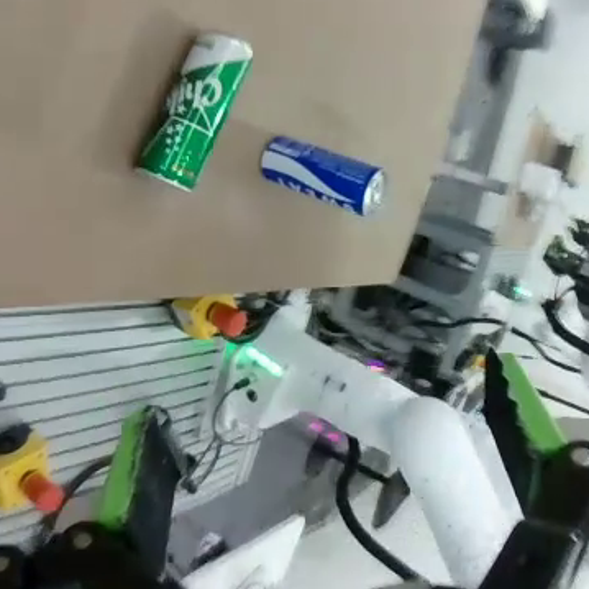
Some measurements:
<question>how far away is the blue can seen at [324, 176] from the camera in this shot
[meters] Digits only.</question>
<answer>0.595</answer>
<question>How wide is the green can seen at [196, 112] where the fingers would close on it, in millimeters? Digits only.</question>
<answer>54</answer>
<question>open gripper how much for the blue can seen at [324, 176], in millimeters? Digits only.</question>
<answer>49</answer>
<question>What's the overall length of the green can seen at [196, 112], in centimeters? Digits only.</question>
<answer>13.0</answer>
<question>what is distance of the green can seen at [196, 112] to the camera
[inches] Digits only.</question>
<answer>18.5</answer>
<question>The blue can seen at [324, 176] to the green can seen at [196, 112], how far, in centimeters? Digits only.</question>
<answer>17.2</answer>
